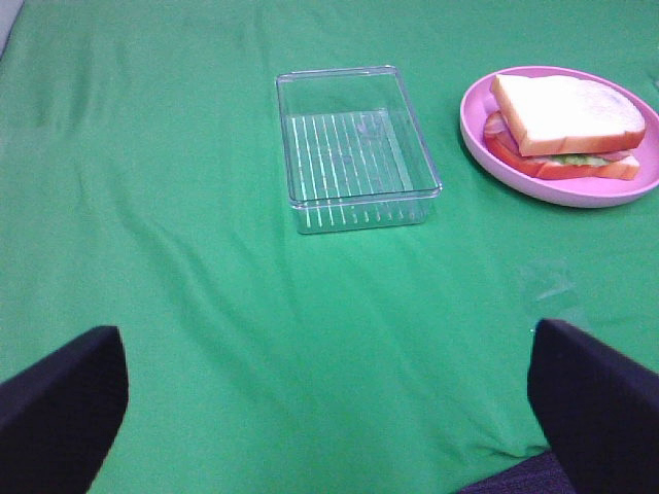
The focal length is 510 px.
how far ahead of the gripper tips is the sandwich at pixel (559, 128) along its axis 37.8 cm
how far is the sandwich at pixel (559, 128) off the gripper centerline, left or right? right by 22.4 cm
